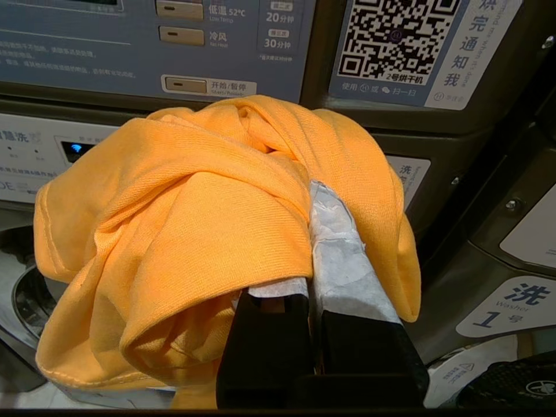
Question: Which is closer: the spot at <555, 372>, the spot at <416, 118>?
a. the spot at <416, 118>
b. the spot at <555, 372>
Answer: a.

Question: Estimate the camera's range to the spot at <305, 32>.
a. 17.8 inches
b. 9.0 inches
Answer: b.

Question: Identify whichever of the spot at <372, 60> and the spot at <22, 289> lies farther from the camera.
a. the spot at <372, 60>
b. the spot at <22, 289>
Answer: b.

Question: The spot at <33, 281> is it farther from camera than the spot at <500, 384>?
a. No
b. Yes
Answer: a.

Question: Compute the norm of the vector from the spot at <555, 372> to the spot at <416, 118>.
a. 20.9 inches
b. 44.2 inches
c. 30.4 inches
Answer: a.

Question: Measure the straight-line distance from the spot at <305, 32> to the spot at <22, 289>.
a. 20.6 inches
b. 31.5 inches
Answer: a.

